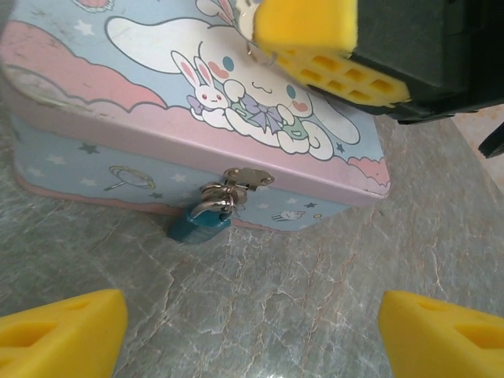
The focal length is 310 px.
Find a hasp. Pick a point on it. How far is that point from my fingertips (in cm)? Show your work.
Where the fingertips would meet: pixel (252, 304), depth ≈ 9.4 cm
Hasp: pixel (240, 179), depth ≈ 12.9 cm
Ahead = object depth − fingertip depth = 12.9 − 9.4 = 3.5 cm
Right of the fingertips ≈ -0.4 cm
Down from the fingertips ≈ -3.9 cm
Distance = √(ahead² + right² + down²) = √(3.5² + (-0.4)² + (-3.9)²) = 5.3 cm
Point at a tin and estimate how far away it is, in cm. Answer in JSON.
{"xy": [94, 110], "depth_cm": 9.0}
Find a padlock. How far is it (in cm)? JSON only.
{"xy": [197, 227], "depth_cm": 15.0}
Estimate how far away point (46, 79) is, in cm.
8.5
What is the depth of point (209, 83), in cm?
12.1
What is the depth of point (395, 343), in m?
0.09
